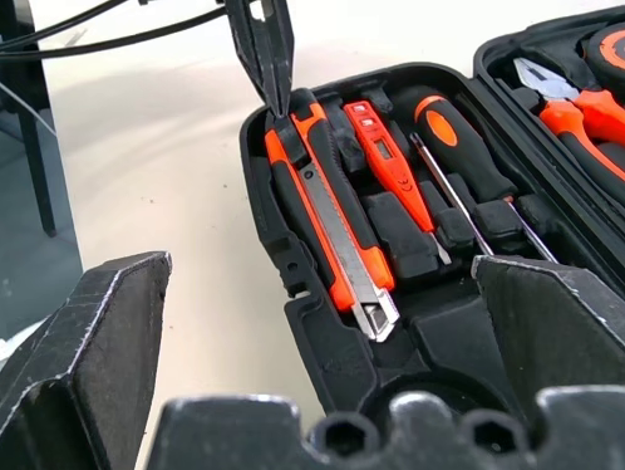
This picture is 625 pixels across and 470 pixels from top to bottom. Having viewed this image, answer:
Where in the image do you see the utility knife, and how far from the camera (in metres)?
[328,214], 0.239 metres

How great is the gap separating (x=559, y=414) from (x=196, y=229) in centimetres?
25.1

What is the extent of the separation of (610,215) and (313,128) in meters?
0.146

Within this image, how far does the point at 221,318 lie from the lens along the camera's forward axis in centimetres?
24.7

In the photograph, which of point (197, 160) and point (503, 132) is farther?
point (197, 160)

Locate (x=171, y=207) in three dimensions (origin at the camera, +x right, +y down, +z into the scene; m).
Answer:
(-0.085, -0.016, 0.297)

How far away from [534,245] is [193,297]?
0.167 metres

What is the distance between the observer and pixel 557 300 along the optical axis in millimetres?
76

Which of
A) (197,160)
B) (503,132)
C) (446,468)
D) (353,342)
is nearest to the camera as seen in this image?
(446,468)

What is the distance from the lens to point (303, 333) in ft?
0.674

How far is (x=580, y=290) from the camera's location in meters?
0.073

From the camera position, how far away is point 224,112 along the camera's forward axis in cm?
35.1

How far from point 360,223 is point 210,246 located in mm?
90

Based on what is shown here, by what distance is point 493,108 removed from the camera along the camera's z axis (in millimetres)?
279

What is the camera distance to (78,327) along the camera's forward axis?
0.064 m

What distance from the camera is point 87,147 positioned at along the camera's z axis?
0.340 metres

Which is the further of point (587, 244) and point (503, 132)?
point (503, 132)

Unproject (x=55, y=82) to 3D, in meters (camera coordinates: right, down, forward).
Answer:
(-0.207, -0.123, 0.394)
